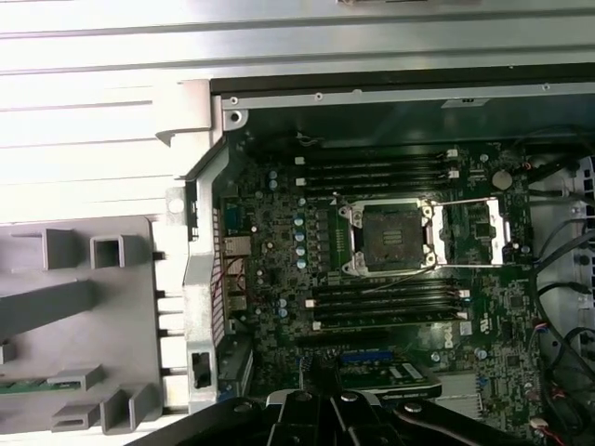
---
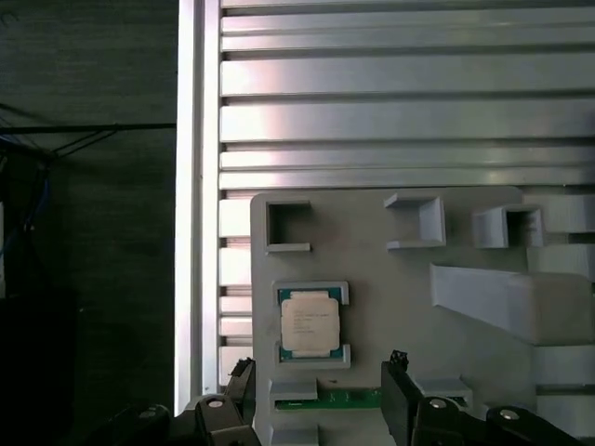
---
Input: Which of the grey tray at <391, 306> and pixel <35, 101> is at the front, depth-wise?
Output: The grey tray at <391, 306>, I think.
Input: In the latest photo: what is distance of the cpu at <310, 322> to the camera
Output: The camera is 274 millimeters from the cpu at <310, 322>.
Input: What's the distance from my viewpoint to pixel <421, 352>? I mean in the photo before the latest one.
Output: About 363 millimeters.
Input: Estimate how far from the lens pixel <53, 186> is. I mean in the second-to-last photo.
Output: It's 379 millimeters away.
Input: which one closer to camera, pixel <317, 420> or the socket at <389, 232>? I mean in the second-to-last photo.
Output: Pixel <317, 420> is closer.
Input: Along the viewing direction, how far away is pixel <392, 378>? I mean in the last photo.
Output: Depth: 133 millimeters.
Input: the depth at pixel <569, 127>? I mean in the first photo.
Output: 331 millimeters or so.
